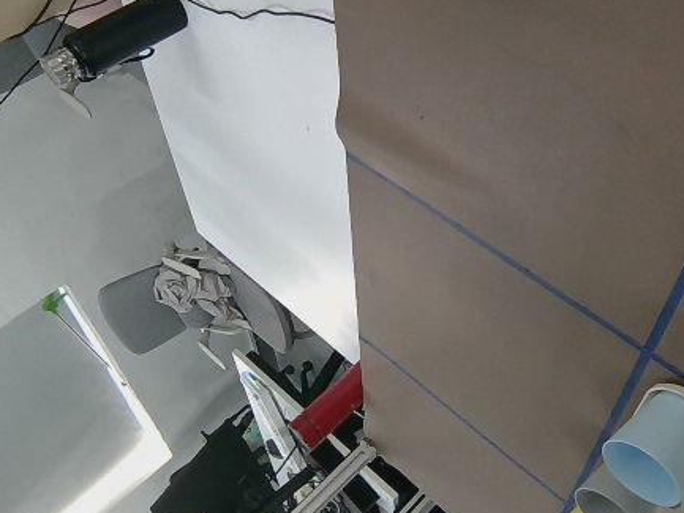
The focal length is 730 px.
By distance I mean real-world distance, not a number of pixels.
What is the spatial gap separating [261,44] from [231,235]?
2.187 ft

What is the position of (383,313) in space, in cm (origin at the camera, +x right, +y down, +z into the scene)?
(6.0, 8.2, 105.7)

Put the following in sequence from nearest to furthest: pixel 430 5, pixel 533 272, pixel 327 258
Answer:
pixel 430 5 → pixel 533 272 → pixel 327 258

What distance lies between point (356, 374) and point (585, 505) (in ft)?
2.189

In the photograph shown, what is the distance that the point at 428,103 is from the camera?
68.9cm

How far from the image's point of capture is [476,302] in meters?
0.842

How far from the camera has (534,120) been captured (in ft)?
1.955

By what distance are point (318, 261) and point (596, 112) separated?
34.99 inches

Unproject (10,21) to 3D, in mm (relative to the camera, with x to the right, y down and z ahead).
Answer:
(-503, -358, 1137)

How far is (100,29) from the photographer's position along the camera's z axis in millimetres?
1136

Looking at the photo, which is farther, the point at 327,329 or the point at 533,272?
the point at 327,329

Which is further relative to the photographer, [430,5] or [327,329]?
[327,329]

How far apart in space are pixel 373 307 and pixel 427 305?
14.5 centimetres

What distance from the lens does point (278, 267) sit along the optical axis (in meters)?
1.564

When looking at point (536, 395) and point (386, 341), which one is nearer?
point (536, 395)

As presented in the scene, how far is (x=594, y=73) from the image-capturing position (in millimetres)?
522

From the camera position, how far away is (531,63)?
1.845 ft

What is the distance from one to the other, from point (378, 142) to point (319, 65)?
249 mm

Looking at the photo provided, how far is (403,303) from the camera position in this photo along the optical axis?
98.3 centimetres

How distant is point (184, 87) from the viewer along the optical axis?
4.484ft

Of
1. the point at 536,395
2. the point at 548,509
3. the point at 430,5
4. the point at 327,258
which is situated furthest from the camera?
the point at 327,258

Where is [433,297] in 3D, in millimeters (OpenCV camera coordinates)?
(115, 52, 913)

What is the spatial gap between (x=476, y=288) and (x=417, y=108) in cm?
23.0
